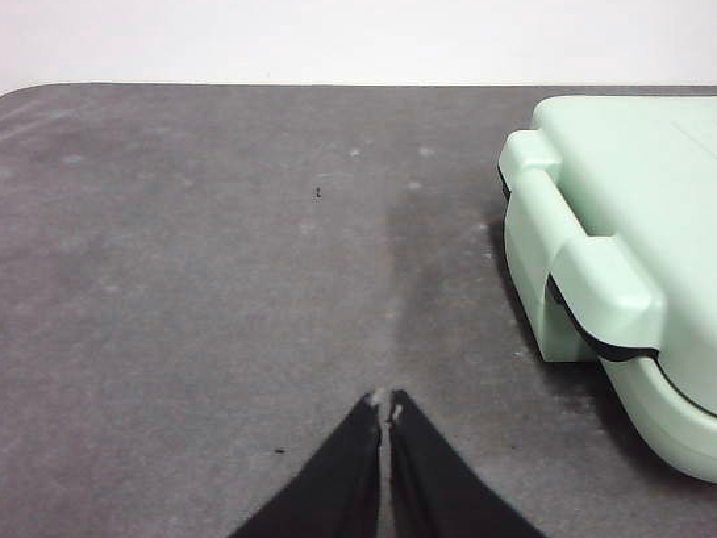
(1) Checking: how far is the surface at x=276, y=228 from the surface at x=408, y=219?
(A) 1.7in
(B) 3.7in
Solution: (B) 3.7in
(2) What's the distance from my viewpoint to the surface at x=84, y=393?
(A) 23.9in
(B) 11.4in
Solution: (B) 11.4in
(3) please estimate depth for the surface at x=276, y=228
(A) 16.5in
(B) 9.5in
Solution: (A) 16.5in
